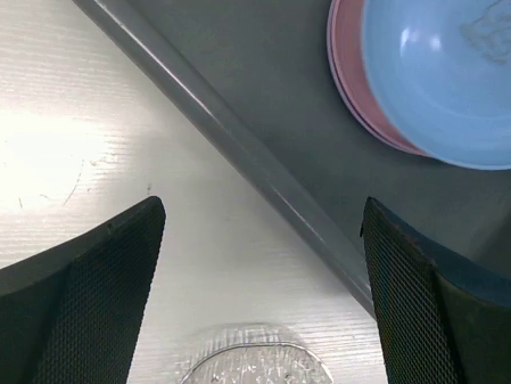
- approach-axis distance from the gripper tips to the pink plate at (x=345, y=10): 25 centimeters
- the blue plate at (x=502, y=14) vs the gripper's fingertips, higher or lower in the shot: higher
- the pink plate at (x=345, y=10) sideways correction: right 6 centimeters
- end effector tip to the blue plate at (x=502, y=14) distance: 24 centimeters
